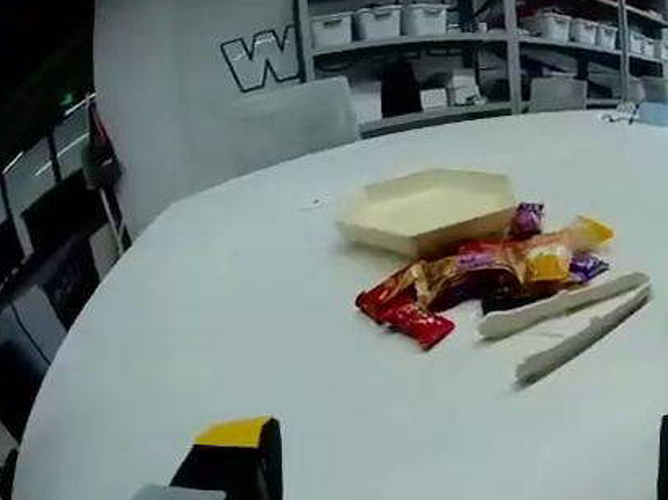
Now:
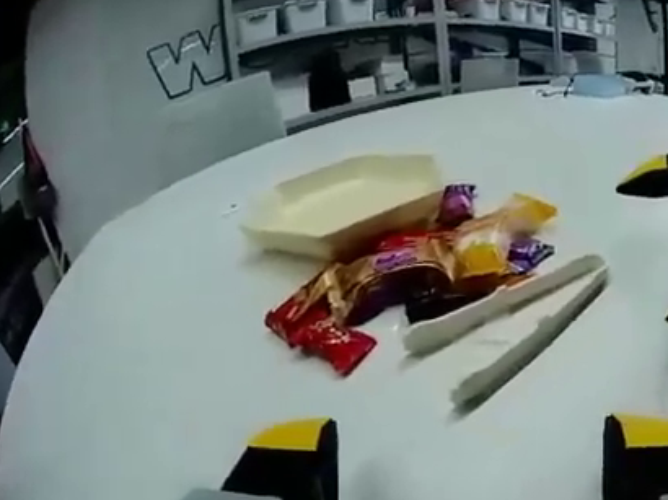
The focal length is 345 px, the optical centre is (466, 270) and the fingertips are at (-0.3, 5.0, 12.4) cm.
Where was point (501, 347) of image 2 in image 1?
[558, 338]
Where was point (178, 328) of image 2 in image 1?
[264, 301]
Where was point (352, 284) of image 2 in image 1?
[438, 277]
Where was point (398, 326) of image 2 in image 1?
[474, 315]
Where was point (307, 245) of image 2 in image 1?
[395, 242]
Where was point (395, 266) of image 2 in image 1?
[475, 266]
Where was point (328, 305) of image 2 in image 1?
[415, 292]
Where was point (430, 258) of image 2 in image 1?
[505, 262]
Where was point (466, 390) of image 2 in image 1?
[529, 367]
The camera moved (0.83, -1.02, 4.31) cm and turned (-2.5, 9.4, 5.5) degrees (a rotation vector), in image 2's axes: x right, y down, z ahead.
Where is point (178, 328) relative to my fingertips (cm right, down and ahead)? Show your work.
In image 1: (264, 301)
Lens distortion: too large to triangulate
Depth ≈ 20.8 cm
Right of the camera ≈ -23.9 cm
Down from the camera ≈ 4.8 cm
Offset = (right, down, depth) - fingertips = (-23.9, 4.8, 20.8) - (-0.3, 5.0, 12.4) = (-23.6, -0.2, 8.4) cm
If I closed now, would that point be between the fingertips? no
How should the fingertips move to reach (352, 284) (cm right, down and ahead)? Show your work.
In image 1: (438, 277)
Lens distortion: too large to triangulate
Depth ≈ 20.5 cm
Right of the camera ≈ -7.1 cm
Down from the camera ≈ 0.9 cm
Offset = (right, down, depth) - fingertips = (-7.1, 0.9, 20.5) - (-0.3, 5.0, 12.4) = (-6.8, -4.1, 8.1) cm
If I closed now, would that point be between the fingertips? no
